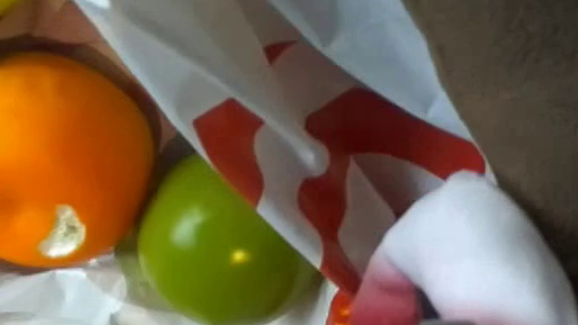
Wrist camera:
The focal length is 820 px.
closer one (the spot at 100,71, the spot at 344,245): The spot at 344,245
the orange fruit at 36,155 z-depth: 10.3 inches
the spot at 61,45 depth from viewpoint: 11.4 inches
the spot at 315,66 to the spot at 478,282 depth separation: 4.7 inches
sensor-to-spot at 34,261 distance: 11.3 inches
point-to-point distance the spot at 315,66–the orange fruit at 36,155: 3.6 inches
